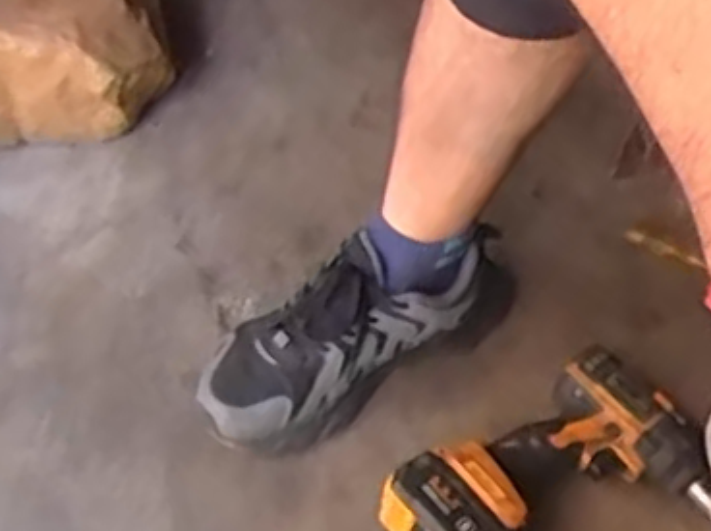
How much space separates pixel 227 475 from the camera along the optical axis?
2.803 feet

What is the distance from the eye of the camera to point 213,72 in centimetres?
119.7

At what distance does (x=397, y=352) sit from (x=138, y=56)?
1.253 ft

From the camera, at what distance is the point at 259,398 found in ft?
2.80

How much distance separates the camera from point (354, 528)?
0.85 m

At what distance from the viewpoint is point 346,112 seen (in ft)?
3.77

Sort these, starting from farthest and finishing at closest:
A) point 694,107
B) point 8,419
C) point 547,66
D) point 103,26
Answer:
point 103,26 → point 8,419 → point 547,66 → point 694,107

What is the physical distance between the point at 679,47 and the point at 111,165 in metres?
0.88

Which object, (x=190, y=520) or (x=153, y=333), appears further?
(x=153, y=333)

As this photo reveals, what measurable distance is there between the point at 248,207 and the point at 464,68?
408mm

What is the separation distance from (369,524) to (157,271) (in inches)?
12.08

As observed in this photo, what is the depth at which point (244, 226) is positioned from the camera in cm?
102.8

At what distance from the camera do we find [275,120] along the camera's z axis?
44.42 inches

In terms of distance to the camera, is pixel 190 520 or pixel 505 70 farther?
pixel 190 520

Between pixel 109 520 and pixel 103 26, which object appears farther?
pixel 103 26

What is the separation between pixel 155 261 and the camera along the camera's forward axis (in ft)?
3.25

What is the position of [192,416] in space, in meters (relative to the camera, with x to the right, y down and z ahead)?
(-0.134, 0.124, 0.890)

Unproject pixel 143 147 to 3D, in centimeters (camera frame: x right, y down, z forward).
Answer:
(-20.6, -11.4, 107.4)

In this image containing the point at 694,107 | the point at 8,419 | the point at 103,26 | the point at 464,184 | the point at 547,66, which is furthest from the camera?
the point at 103,26

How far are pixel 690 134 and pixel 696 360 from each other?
842 mm

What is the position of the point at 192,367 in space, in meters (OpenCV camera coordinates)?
(-0.139, 0.088, 0.926)

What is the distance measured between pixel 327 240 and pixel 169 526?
13.40 inches

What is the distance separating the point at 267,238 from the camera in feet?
3.38
